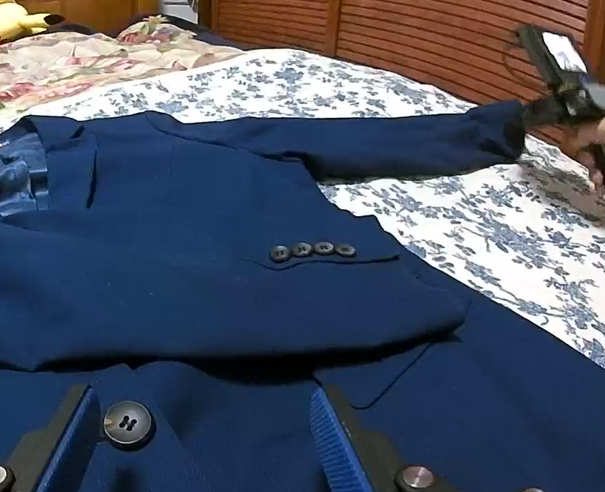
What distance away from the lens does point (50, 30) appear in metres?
1.118

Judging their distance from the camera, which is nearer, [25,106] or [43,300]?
[43,300]

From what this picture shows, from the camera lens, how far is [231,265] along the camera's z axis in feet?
0.812

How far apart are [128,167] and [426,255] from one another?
25.6 cm

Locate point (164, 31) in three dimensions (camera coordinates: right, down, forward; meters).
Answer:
(-0.439, -0.765, 1.313)

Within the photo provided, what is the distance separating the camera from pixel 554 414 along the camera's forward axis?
0.175 m

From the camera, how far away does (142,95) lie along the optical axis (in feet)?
1.875

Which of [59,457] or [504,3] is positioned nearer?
[59,457]

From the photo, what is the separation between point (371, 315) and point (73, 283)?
16.1cm

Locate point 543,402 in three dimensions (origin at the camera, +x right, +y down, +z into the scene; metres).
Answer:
(0.127, 0.072, 0.182)

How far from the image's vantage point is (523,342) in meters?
0.219

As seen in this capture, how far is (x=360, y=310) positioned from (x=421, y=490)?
0.153 m

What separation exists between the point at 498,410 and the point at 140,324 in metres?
0.177

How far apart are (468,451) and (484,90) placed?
29.88 inches

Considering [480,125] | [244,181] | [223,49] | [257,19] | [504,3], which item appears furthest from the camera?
[257,19]

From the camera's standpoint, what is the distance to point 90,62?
907 millimetres

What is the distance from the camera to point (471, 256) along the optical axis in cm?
33.3

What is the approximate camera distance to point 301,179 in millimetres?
357

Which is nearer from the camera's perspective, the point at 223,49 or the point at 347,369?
the point at 347,369

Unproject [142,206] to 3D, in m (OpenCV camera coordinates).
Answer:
(-0.115, -0.031, 0.297)

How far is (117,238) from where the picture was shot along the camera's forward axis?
0.260m

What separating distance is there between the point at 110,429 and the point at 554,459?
0.621 ft

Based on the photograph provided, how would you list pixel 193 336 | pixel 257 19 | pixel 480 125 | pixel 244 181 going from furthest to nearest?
pixel 257 19 → pixel 480 125 → pixel 244 181 → pixel 193 336
